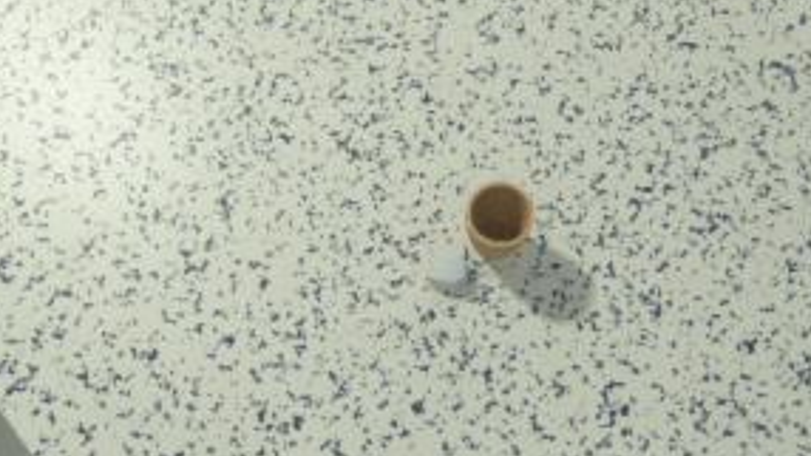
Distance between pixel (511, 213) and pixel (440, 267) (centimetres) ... 7.5 centimetres
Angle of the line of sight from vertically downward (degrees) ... 18 degrees
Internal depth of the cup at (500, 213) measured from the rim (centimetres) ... 6.7 centimetres
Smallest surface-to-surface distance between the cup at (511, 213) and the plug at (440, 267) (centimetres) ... 1.1 centimetres
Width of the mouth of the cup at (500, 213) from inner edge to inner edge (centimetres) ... 4.7 centimetres
